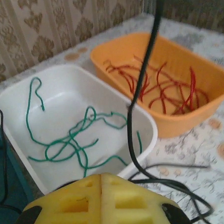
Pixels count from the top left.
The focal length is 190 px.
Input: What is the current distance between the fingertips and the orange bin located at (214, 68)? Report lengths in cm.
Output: I estimate 31.4 centimetres.
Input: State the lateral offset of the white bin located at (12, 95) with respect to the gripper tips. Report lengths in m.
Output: 0.150 metres to the left or so.
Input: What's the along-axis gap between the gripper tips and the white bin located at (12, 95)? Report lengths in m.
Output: 0.240 metres from the fingertips.
